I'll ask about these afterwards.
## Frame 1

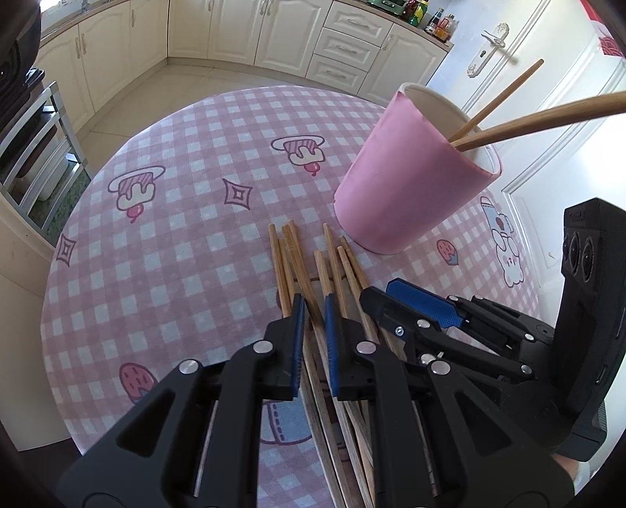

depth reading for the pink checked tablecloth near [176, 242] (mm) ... 143
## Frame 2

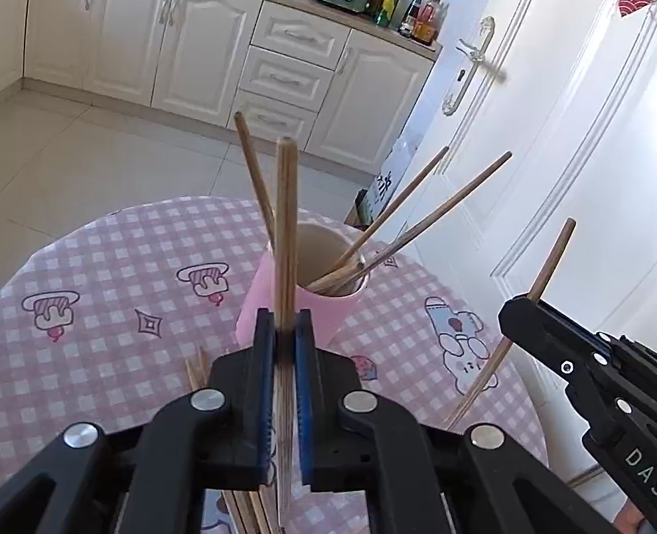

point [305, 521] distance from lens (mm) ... 259
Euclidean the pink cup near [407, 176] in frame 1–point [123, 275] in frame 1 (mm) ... 185
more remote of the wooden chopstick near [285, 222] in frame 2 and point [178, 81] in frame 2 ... point [178, 81] in frame 2
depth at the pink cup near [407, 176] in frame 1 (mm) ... 120
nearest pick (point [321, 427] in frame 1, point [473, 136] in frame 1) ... point [473, 136] in frame 1
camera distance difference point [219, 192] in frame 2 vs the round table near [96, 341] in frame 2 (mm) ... 1316
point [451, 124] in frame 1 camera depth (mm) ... 137
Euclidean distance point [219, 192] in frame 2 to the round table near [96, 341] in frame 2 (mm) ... 1390
